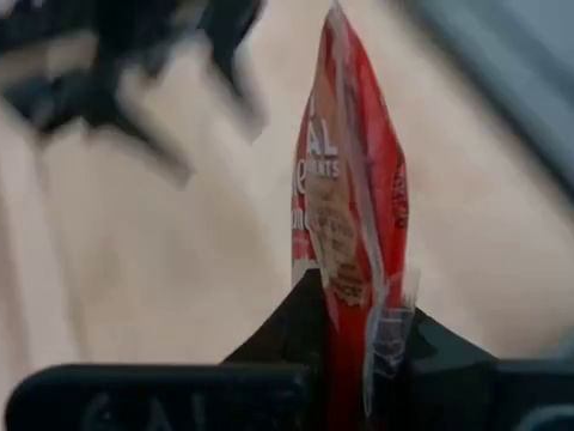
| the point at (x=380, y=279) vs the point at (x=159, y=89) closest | point at (x=380, y=279) |
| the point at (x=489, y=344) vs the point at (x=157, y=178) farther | point at (x=157, y=178) |
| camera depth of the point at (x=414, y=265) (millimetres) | 374 |
